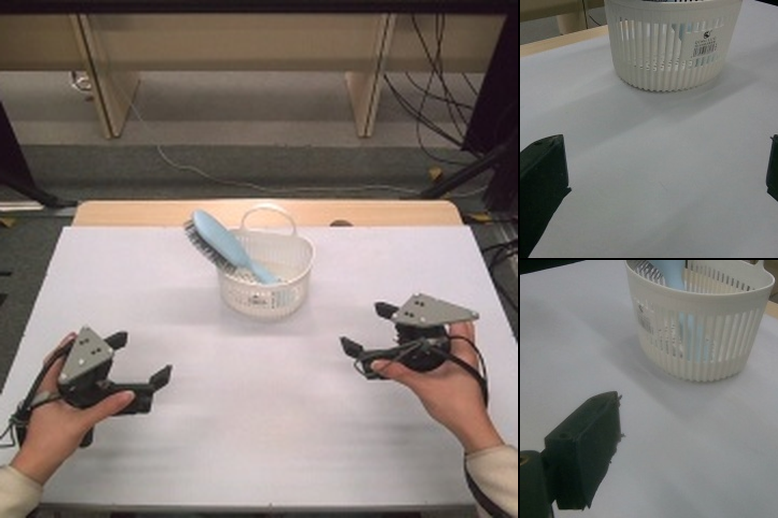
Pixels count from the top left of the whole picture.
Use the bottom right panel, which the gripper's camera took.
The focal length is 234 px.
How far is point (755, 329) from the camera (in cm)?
22.3
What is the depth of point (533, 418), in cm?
21.7
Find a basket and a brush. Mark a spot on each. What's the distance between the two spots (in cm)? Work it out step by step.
Basket: pixel (698, 329), depth ≈ 20.7 cm
Brush: pixel (671, 272), depth ≈ 24.1 cm
Difference in the image plane ≈ 7.3 cm
Depth difference = 24.1 - 20.7 = 3.4 cm
Total distance = √(difference in the image plane² + depth difference²) = √(7.3² + 3.4²) = 8.1 cm
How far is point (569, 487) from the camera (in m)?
0.065
